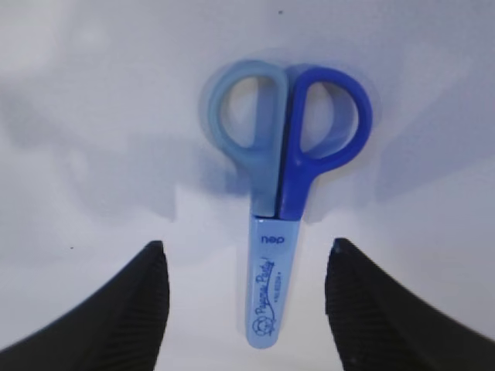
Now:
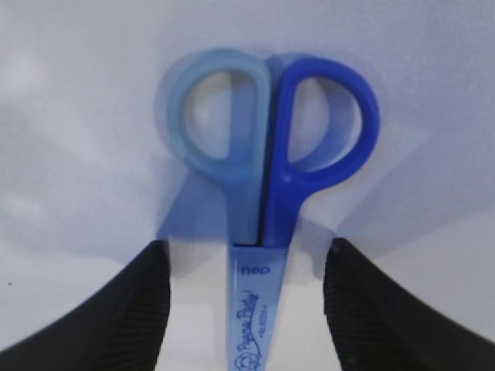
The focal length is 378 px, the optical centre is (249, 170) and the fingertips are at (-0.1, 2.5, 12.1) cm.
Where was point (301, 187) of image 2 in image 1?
[310, 170]
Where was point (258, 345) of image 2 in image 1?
[273, 310]
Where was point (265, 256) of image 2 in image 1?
[281, 227]
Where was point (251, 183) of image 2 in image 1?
[271, 166]
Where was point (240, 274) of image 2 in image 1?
[259, 241]
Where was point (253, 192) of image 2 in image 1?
[272, 173]
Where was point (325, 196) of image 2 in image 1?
[330, 182]
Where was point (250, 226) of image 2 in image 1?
[270, 201]
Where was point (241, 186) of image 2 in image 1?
[263, 169]
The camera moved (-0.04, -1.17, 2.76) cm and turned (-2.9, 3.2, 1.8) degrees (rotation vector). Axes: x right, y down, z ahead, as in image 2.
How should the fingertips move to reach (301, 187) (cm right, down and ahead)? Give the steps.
Match in image 1: (310, 170)
Lens distortion: small
Without the rotation = (310, 170) rotated by (2.9, -3.2, -1.8) degrees = (288, 149)
Parallax in y = 149 − 187 = -38 px
Pixels from centre = 149 − 170 = -21 px
Depth = (focal length × move down − pixels from centre × move ahead) / parallax = (378 × (-1.17) − (-21) × 2.76) / (-38) = (-442.26 − (-57.96)) / (-38) = -384.3 / (-38) = 10.1 cm
Right of the camera = (x − centre x) × depth / focal length = (301 − 249) × 10.1 / 378 = 1.4 cm
Down from the camera = (y − centre y) × depth / focal length = (187 − 170) × 10.1 / 378 = 0.5 cm
Offset = (right, down, depth) − fingertips = (1.4, 0.5, 10.1) − (-0.1, 2.5, 12.1) = (1.5, -2.0, -2.0) cm
Between the fingers? no
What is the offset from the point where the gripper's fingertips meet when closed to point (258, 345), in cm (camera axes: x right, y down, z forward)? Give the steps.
Match in image 1: (273, 310)
Lens distortion: small
Without the rotation = (273, 310) rotated by (2.9, -3.2, -1.8) degrees = (256, 288)
Parallax in y = 288 − 345 = -57 px
Pixels from centre = 288 − 170 = 118 px
Depth = (focal length × move down − pixels from centre × move ahead) / parallax = (378 × (-1.17) − 118 × 2.76) / (-57) = (-442.26 − 325.68) / (-57) = -767.94 / (-57) = 13.5 cm
Right of the camera = (x − centre x) × depth / focal length = (258 − 249) × 13.5 / 378 = 0.3 cm
Down from the camera = (y − centre y) × depth / focal length = (345 − 170) × 13.5 / 378 = 6.2 cm
Offset = (right, down, depth) − fingertips = (0.3, 6.2, 13.5) − (-0.1, 2.5, 12.1) = (0.4, 3.7, 1.4) cm
Between the fingers? no
